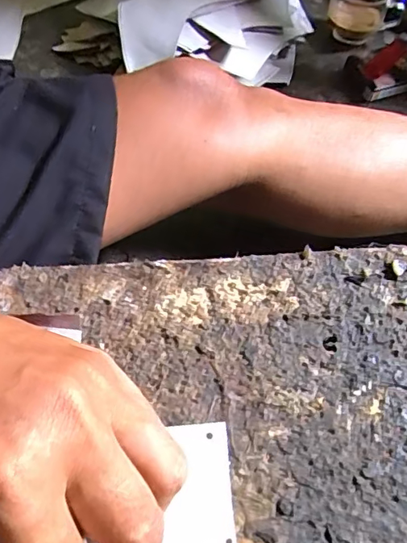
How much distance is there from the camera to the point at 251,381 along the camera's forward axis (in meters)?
0.26

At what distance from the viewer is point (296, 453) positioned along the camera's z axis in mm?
239

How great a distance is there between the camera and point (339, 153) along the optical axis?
1.391ft

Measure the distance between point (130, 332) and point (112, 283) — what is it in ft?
0.10

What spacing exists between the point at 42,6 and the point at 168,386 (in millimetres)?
617

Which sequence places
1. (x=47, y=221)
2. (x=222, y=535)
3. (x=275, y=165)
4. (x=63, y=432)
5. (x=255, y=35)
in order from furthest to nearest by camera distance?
(x=255, y=35) → (x=275, y=165) → (x=47, y=221) → (x=222, y=535) → (x=63, y=432)

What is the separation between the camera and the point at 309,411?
249 mm

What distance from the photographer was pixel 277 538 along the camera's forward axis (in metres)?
0.22

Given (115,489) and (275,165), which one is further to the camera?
(275,165)

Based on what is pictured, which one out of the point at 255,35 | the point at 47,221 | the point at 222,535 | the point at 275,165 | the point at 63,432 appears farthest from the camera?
the point at 255,35

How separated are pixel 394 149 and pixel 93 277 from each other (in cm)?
28.9

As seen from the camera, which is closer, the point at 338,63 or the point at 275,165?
the point at 275,165

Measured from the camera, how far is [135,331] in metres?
0.27

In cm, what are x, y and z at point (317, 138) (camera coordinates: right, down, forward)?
(9.4, -11.0, 42.4)

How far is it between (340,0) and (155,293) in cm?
54.8

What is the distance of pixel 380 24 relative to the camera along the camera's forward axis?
0.65 metres

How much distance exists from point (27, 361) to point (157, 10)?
1.607 feet

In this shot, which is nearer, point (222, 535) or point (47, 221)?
point (222, 535)

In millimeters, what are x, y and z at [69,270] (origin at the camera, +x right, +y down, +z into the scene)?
(-75, 0, 287)

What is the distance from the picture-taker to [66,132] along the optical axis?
352mm

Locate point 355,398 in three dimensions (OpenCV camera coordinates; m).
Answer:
(0.074, 0.062, 0.253)

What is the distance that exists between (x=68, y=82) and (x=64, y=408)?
286mm

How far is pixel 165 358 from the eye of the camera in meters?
0.26
